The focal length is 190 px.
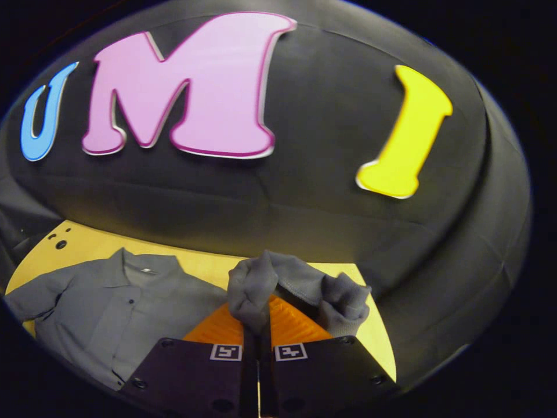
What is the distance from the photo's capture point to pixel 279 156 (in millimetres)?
250

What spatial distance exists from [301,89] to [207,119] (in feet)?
0.405

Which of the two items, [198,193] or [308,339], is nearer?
[308,339]

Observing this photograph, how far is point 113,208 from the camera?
0.292 meters

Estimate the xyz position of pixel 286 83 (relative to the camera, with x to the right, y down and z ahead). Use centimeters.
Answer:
(1.7, -16.8, 17.3)

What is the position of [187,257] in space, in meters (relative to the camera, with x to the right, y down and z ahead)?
(-0.202, 0.124, 0.367)

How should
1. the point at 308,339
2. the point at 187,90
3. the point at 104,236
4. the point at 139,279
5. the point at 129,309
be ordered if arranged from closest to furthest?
the point at 308,339 → the point at 187,90 → the point at 129,309 → the point at 139,279 → the point at 104,236

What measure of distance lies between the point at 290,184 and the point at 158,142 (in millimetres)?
213

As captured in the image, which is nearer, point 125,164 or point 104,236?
point 125,164

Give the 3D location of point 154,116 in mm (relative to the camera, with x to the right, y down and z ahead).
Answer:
(-156, -141, 174)

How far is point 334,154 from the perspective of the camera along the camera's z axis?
10.00 inches

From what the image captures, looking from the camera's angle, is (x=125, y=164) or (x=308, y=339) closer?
(x=308, y=339)

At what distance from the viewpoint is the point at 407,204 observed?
34.7 centimetres

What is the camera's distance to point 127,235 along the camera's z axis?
376 millimetres

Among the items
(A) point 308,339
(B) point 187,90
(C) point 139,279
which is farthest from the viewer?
(C) point 139,279

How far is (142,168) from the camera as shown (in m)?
0.232

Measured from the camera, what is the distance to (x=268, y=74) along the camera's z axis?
0.162 meters

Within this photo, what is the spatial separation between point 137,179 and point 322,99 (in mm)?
315

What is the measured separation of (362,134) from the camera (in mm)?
232

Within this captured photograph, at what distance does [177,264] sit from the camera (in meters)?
0.320

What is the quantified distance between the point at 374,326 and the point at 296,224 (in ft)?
0.985

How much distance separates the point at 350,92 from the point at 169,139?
25.3 cm

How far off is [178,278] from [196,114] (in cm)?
31.9
